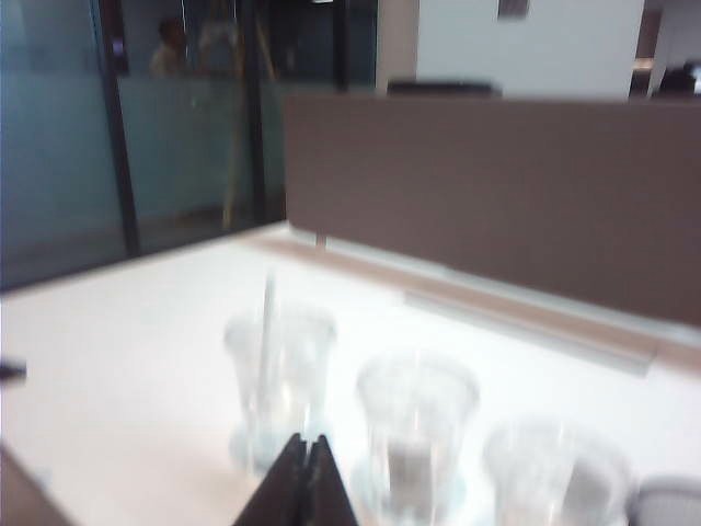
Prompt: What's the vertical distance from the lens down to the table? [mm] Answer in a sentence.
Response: The camera is 332 mm above the table.

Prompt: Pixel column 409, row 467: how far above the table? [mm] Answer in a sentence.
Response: Relative to the table, the height of pixel column 409, row 467 is 70 mm.

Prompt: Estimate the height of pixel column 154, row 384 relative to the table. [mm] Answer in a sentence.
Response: Measured up from the table, pixel column 154, row 384 is at 0 mm.

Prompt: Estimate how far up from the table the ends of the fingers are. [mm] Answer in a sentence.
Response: The fingertips are 266 mm off the table.

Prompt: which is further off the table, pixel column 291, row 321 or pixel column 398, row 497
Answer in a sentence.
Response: Of pixel column 291, row 321 and pixel column 398, row 497, pixel column 291, row 321 is higher.

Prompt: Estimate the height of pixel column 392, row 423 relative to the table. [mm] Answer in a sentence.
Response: Relative to the table, the height of pixel column 392, row 423 is 107 mm.

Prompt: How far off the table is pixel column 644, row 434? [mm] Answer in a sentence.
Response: Pixel column 644, row 434 is 0 mm above the table.

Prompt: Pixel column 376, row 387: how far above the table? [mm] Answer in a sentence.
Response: Relative to the table, the height of pixel column 376, row 387 is 114 mm.

